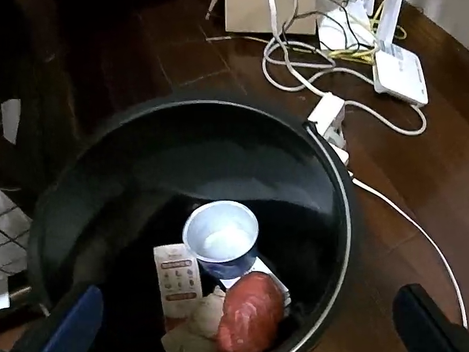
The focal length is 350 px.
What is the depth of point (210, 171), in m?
0.379
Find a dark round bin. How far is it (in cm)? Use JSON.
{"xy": [163, 158], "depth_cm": 34.9}
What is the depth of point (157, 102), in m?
0.298
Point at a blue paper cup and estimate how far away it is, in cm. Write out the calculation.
Location: (221, 231)
Edges: (220, 200), (220, 279)
Size in pixels = 279 - 200 = 79 px
True size ~ 9.1 cm
Depth = focal length * true size / size in pixels = 350 * 9.1 / 79 = 40.3 cm
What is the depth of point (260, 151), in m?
0.330
